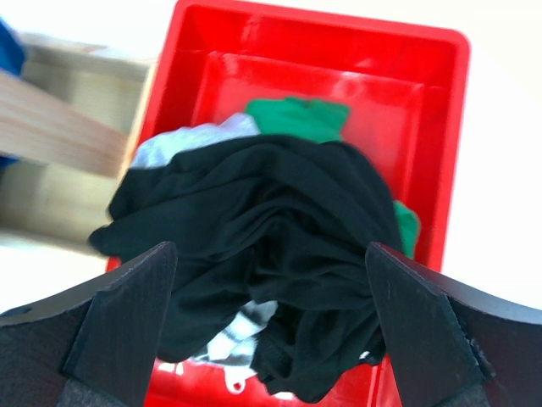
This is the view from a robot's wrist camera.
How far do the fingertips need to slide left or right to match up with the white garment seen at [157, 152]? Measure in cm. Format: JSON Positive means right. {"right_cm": -10.0}
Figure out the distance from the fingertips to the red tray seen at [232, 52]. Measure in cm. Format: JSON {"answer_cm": 31.7}
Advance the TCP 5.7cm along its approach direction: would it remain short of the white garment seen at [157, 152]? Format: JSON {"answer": true}
